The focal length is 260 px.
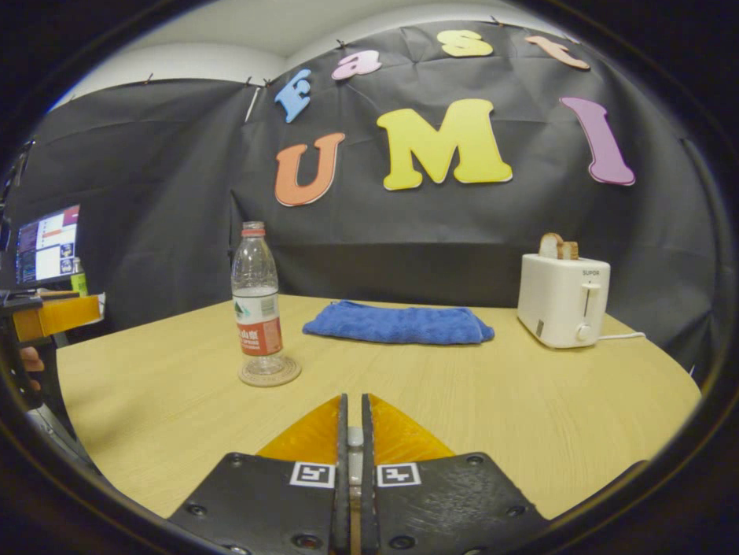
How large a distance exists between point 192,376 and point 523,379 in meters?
0.46

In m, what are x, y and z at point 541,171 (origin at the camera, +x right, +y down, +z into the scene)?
(0.424, -0.298, 0.455)

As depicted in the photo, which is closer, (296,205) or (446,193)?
(446,193)

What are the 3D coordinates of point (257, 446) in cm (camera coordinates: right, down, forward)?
(-9.7, 16.9, 15.7)

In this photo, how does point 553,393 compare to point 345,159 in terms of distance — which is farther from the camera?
point 345,159

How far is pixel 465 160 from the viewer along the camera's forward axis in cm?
56.5

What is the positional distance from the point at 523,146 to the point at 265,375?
30.35 inches

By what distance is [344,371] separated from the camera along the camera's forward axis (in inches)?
12.59

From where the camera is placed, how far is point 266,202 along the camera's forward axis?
0.92 meters

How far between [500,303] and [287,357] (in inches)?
20.39

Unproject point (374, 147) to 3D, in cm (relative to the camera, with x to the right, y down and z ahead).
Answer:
(2.1, -46.6, 69.7)

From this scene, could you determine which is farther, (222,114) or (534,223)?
(222,114)

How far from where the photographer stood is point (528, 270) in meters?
0.45

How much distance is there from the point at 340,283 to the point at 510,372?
58.3 centimetres

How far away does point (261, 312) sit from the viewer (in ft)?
0.93

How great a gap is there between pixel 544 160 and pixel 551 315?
1.418 ft

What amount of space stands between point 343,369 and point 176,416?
0.23 meters

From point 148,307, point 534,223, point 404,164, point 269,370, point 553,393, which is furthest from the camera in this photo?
point 148,307

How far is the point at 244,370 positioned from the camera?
11.74 inches

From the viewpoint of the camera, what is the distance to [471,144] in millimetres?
544

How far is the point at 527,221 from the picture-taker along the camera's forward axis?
0.50 metres

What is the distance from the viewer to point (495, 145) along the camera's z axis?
0.51 m

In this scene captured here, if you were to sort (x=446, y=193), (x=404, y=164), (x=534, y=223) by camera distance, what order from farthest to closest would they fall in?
(x=404, y=164) → (x=446, y=193) → (x=534, y=223)
